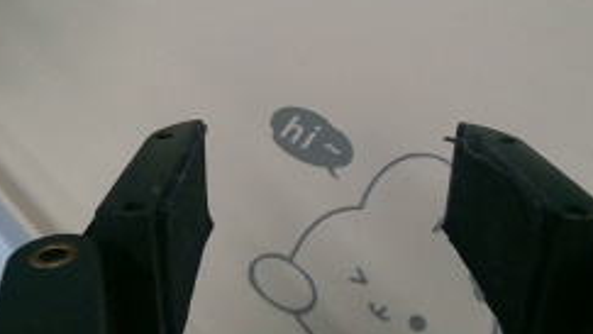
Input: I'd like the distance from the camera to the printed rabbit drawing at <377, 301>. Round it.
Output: 15 centimeters
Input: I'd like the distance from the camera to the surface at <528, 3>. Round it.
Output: 20 centimeters
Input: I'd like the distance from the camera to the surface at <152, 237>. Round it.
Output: 7 centimeters
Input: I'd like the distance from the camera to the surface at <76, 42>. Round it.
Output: 21 centimeters
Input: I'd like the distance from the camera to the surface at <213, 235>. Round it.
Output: 16 centimeters
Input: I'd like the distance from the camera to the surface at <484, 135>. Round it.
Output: 10 centimeters
